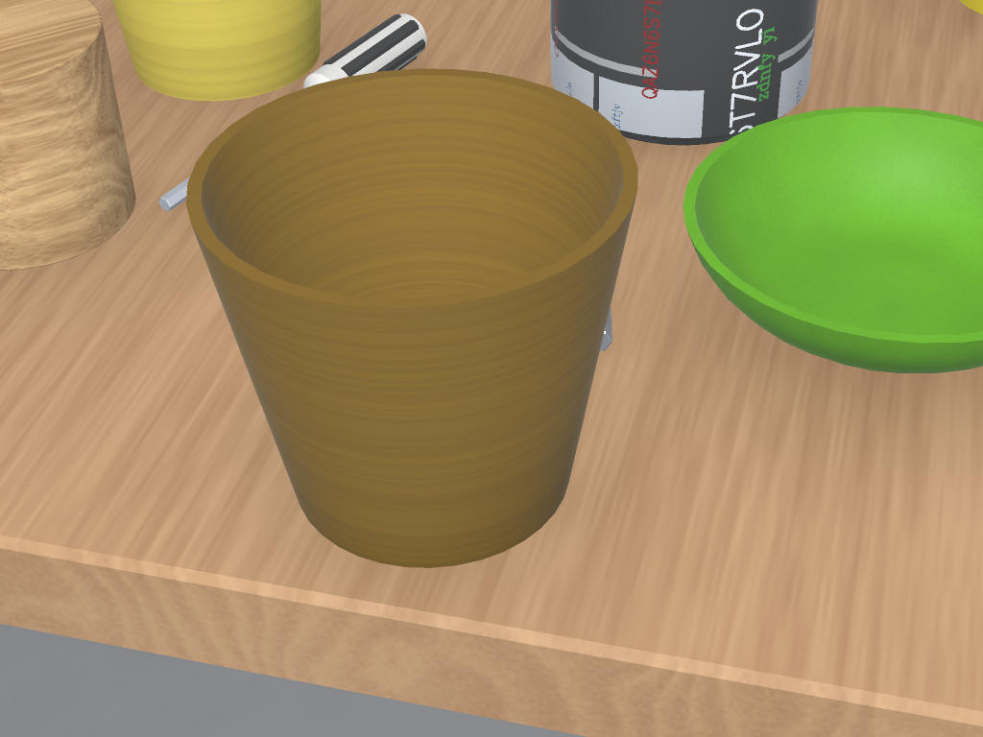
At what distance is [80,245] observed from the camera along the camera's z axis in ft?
1.48

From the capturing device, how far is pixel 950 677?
325 mm

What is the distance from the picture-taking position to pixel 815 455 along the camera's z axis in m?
0.38

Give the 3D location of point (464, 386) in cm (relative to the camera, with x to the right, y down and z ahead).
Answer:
(-0.5, 0.3, 31.2)

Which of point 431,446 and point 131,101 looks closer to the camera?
point 431,446

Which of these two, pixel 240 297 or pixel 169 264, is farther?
pixel 169 264

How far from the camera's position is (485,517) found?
344 mm

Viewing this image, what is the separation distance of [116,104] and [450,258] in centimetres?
12.7

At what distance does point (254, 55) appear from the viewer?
20.14 inches

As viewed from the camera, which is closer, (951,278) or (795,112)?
(951,278)

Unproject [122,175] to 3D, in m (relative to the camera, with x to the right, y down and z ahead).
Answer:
(-0.103, -0.054, 0.458)

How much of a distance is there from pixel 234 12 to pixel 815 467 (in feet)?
0.78

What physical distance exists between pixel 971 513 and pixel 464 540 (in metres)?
0.11

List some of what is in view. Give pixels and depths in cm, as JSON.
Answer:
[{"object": "bowl", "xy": [851, 234], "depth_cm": 44.3}]

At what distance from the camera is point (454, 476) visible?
331 mm

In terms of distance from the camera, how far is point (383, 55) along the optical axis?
1.694 feet

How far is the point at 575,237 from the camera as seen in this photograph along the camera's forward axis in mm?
358

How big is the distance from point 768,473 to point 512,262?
0.08 m
